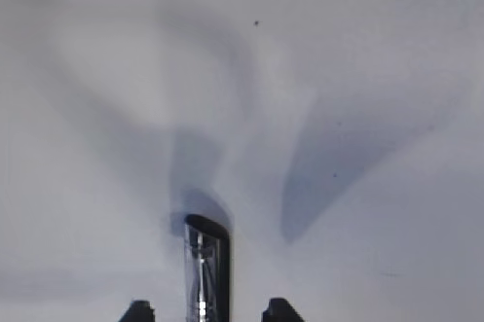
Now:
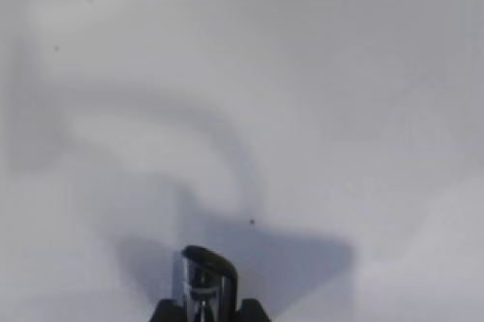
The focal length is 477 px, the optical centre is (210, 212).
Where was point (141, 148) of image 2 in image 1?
out of view
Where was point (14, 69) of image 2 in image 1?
out of view
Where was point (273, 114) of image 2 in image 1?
out of view
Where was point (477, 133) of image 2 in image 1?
out of view
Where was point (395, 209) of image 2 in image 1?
out of view
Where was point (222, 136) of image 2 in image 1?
out of view
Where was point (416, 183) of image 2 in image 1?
out of view
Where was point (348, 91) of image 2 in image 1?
out of view
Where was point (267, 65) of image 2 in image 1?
out of view
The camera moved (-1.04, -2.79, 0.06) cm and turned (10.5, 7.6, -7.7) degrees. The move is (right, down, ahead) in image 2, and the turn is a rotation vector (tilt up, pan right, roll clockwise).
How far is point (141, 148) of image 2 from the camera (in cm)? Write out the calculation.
In image 1: out of view, so can't triangulate
Depth by eye ≈ 11.9 cm
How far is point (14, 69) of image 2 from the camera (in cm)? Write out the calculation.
In image 1: out of view, so can't triangulate
Depth by eye ≈ 11.5 cm
